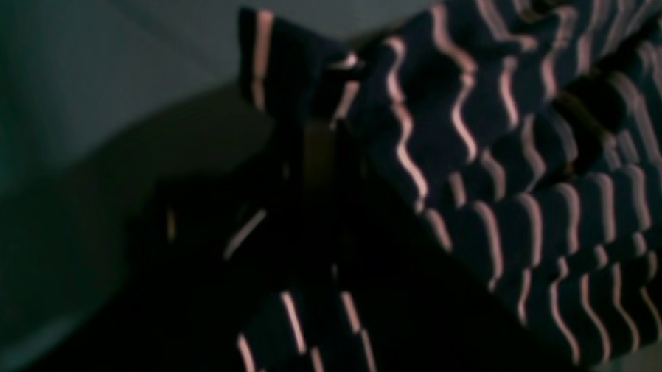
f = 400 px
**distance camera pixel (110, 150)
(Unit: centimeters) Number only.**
15.9

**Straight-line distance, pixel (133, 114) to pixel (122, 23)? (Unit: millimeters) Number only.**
37

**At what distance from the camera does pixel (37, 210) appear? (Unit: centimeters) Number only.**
15.0

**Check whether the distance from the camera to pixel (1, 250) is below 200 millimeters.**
Yes.

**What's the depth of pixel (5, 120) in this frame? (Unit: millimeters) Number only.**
144

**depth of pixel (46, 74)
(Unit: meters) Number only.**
0.149

